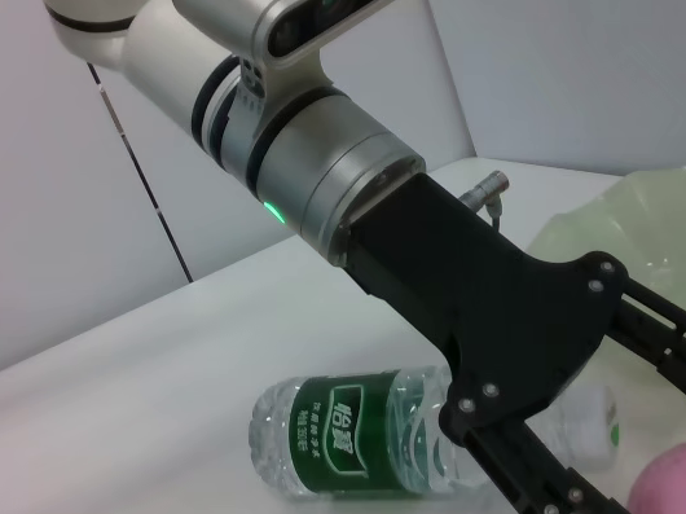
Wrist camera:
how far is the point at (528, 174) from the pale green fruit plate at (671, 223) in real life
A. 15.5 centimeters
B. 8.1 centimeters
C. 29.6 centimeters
C
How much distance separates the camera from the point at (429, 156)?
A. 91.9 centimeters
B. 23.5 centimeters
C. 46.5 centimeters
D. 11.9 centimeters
A
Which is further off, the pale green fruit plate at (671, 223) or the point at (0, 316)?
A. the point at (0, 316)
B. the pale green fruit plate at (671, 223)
A
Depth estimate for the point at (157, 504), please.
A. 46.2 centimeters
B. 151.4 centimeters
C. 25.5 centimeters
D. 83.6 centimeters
A
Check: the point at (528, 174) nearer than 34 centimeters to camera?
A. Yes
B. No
B
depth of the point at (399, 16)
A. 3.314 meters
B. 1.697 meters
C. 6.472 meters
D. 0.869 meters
D
